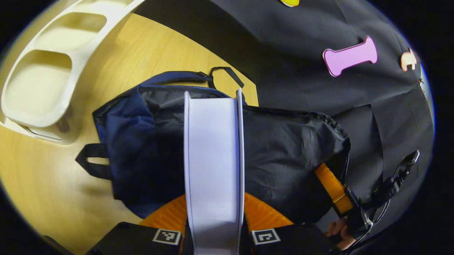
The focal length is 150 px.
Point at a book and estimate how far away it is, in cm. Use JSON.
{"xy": [213, 181], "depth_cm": 9.8}
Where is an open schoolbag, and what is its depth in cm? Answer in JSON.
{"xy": [286, 157], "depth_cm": 22.1}
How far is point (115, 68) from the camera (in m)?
0.224
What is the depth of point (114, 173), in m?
0.184
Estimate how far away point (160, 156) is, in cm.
22.6
